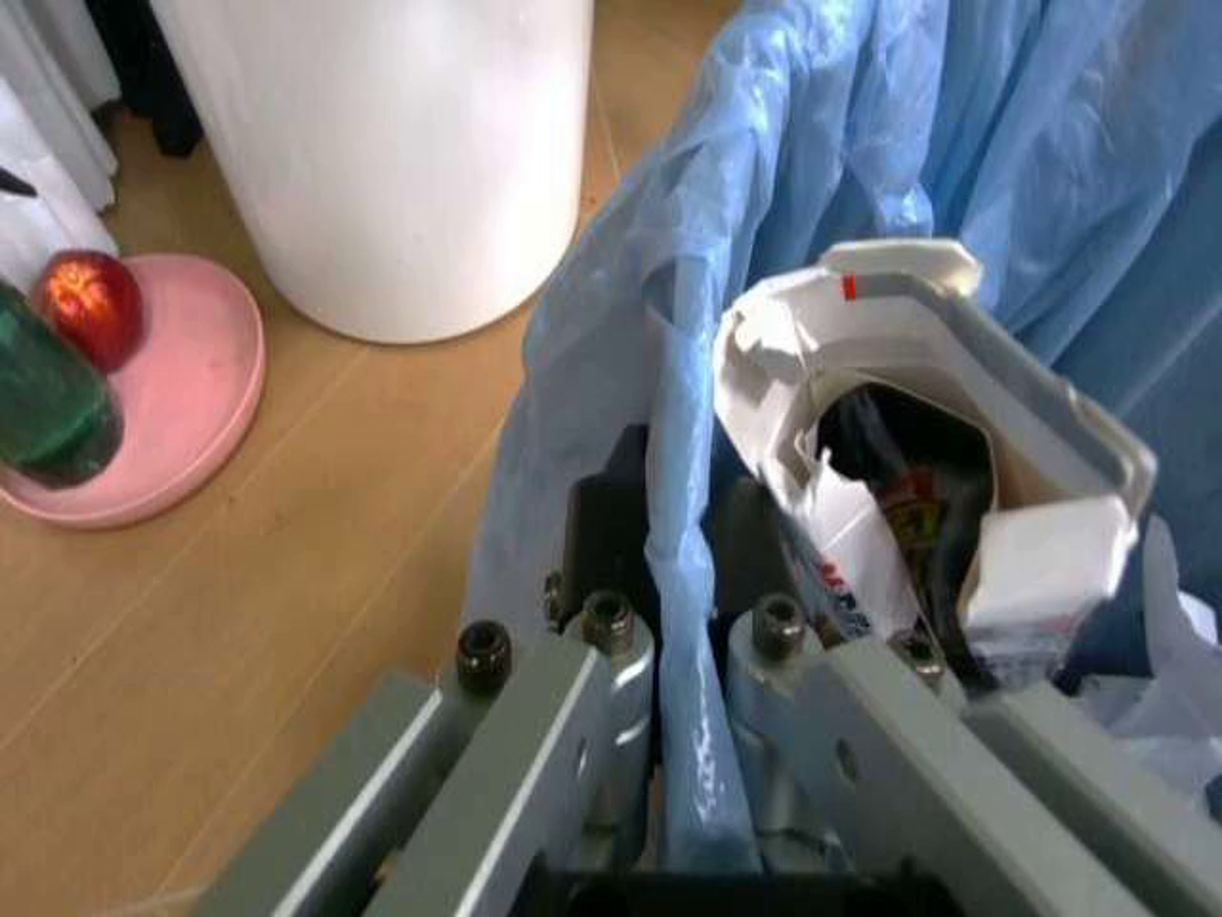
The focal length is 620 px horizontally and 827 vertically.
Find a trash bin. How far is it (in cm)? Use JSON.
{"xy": [396, 142], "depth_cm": 44.8}
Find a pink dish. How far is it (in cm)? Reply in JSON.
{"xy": [188, 390], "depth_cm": 54.1}
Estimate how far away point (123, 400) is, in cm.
53.2
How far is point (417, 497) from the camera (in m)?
0.525
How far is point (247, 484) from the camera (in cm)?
51.8
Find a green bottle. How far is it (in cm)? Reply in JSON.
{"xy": [62, 428], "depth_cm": 47.4}
